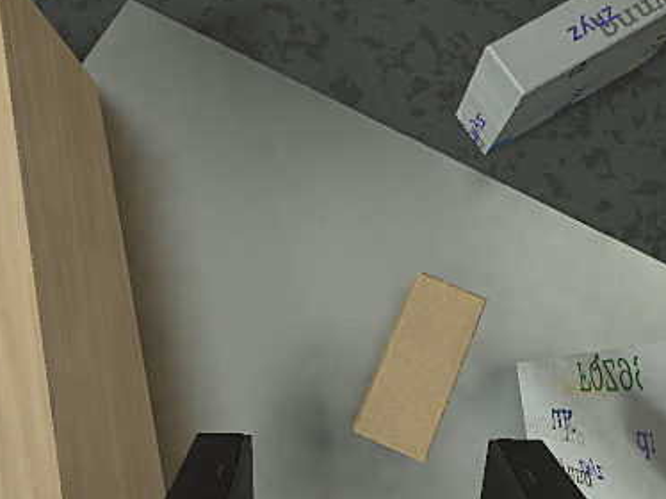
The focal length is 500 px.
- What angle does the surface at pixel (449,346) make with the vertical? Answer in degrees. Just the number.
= 90
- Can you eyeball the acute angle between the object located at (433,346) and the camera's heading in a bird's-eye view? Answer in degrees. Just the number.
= 24
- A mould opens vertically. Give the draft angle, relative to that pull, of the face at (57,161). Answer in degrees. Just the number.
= 0
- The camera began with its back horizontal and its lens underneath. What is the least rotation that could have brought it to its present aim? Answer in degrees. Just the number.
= 16
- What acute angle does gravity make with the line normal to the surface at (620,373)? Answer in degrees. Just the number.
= 90
